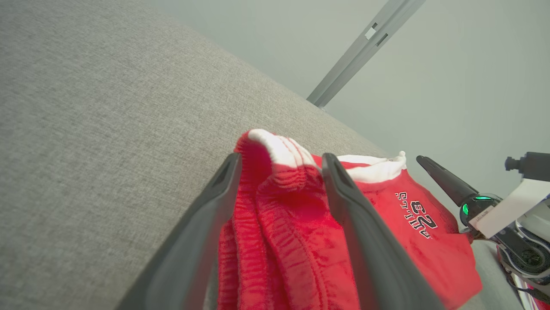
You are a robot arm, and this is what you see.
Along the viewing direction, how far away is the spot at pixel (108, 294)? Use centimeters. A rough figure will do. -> 8 cm
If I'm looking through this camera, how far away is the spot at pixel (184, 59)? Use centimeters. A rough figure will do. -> 21 cm
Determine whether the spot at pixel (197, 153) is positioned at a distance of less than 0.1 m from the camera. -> Nope
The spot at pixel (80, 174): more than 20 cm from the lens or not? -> Nope
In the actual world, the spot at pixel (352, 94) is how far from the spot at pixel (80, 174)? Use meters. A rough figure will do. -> 0.66 m
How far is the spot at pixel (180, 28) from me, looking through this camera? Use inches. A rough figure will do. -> 10 in
